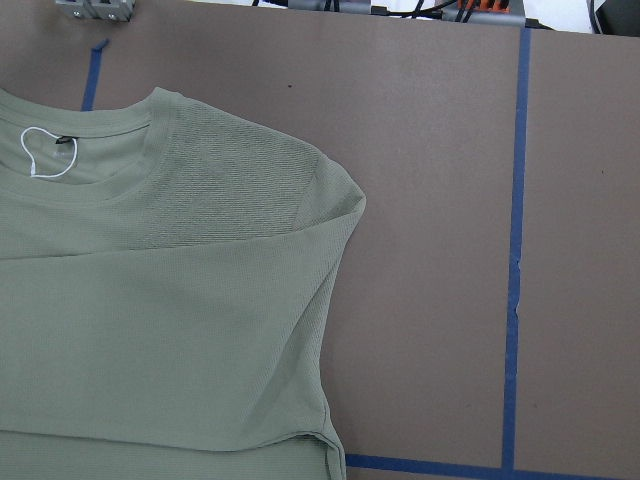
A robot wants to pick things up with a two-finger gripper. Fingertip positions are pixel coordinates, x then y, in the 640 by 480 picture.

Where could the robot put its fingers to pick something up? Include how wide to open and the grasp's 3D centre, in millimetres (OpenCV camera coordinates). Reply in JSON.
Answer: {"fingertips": [[330, 207], [361, 249]], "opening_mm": 46, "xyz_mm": [21, -9, 403]}

